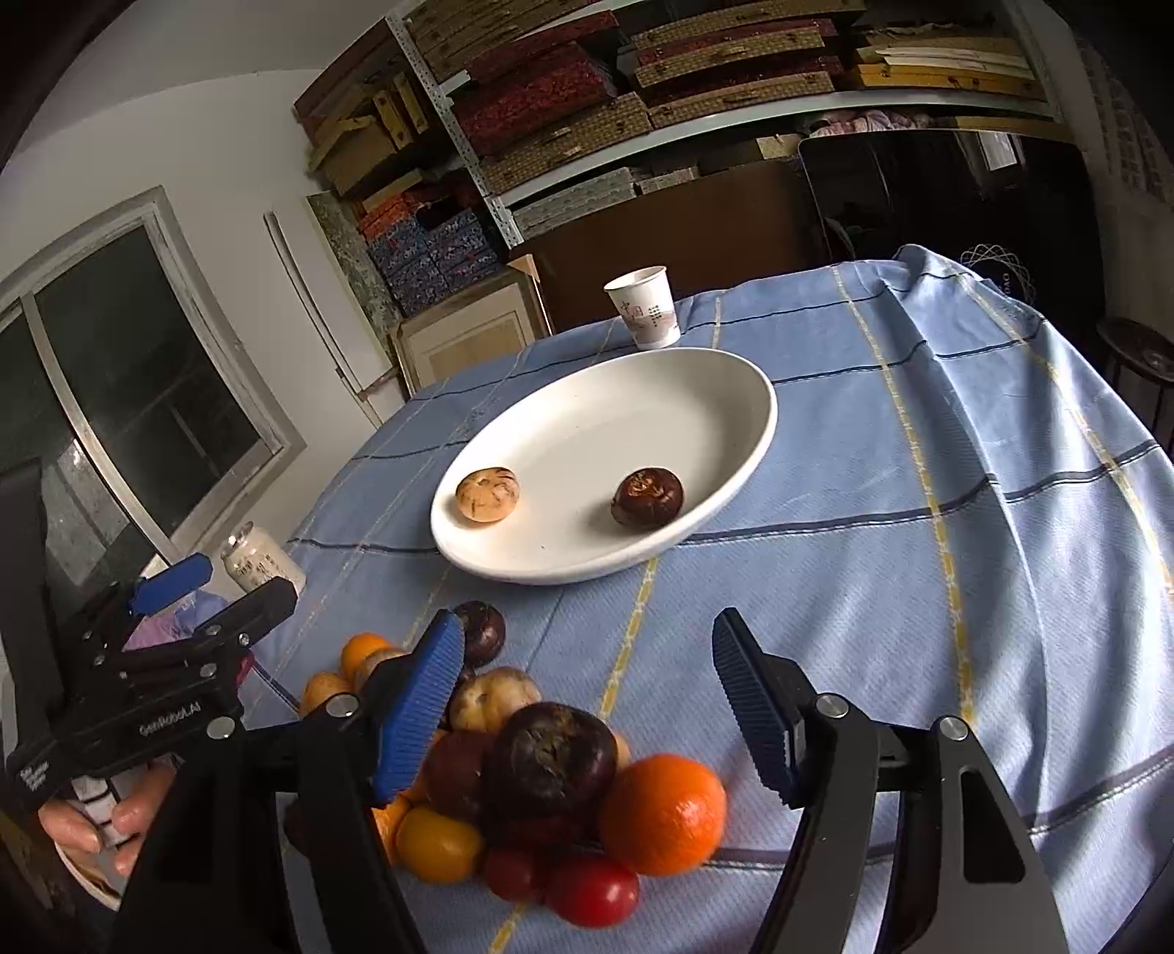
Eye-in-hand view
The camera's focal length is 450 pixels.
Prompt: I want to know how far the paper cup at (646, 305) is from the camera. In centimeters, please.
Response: Estimated at 44.8 cm.

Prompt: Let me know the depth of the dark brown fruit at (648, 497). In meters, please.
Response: That's 0.243 m.

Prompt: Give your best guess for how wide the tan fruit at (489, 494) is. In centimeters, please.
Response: I'd say 4.6 cm.

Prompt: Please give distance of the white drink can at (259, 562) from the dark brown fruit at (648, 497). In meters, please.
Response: approx 0.373 m

